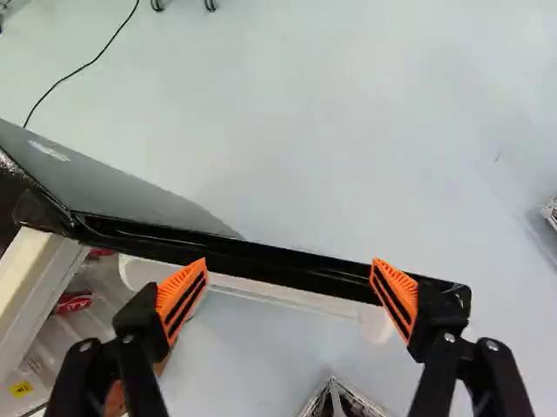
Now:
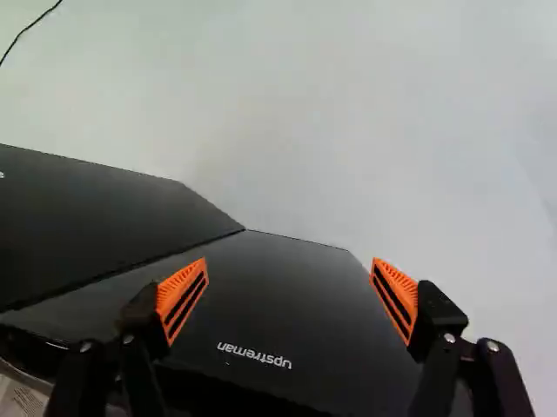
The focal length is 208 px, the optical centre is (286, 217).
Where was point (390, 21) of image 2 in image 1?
[360, 75]
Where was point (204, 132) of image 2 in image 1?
[211, 159]
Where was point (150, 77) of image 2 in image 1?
[169, 117]
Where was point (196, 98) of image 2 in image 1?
[206, 133]
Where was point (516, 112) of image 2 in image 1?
[469, 137]
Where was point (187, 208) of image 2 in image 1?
[196, 214]
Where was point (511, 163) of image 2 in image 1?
[472, 177]
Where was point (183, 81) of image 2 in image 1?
[196, 120]
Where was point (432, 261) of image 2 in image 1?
[416, 264]
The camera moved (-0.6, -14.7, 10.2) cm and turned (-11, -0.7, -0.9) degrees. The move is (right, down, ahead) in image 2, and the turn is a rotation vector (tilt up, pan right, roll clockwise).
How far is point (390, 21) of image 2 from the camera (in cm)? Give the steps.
Same point in image 1: (360, 75)
Lens distortion: too large to triangulate
Depth by eye ~ 87.1 cm
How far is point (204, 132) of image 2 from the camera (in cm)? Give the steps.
Same point in image 1: (211, 159)
Lens distortion: small
Without the rotation = (211, 159) rotated by (11, 0.7, 0.9) degrees = (210, 112)
Shift in y = 112 - 132 = -20 px
Pixels from centre = 112 - 217 = -105 px
Depth = (focal length * move down - pixels from centre * move ahead) / shift = (208 * (-14.7) - (-105) * 10.2) / (-20) = (-3057.6 - (-1071)) / (-20) = -1986.6 / (-20) = 99.3 cm
